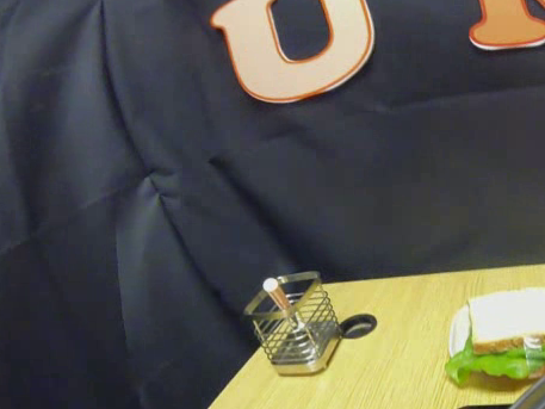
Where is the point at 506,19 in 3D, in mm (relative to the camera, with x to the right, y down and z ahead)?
(259, -300, 382)

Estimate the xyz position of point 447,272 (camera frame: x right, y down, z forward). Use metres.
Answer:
(0.273, 0.117, 0.541)

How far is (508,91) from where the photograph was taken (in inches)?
16.38

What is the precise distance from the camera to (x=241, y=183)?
0.711 m

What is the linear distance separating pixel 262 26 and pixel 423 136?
347 mm

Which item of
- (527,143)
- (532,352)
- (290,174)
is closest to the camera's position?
(532,352)

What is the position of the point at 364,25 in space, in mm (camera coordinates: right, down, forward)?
(102, -305, 501)

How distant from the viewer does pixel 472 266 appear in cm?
51.3

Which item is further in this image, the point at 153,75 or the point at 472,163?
the point at 153,75

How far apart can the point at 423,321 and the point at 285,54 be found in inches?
19.85

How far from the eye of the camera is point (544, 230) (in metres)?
0.432

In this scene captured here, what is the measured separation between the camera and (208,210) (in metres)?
0.769

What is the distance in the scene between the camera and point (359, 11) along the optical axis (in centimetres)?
49.8

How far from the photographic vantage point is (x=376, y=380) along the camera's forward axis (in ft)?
1.132

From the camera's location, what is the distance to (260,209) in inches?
28.06

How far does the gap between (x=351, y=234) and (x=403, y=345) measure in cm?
26.1

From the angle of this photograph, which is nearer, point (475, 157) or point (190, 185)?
point (475, 157)

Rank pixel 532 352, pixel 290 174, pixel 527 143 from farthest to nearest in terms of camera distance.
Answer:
pixel 290 174
pixel 527 143
pixel 532 352

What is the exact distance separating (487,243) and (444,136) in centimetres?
19.3

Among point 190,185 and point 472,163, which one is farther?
point 190,185

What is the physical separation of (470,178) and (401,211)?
0.402 ft

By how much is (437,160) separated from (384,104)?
0.394 ft

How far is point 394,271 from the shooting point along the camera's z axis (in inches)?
23.49
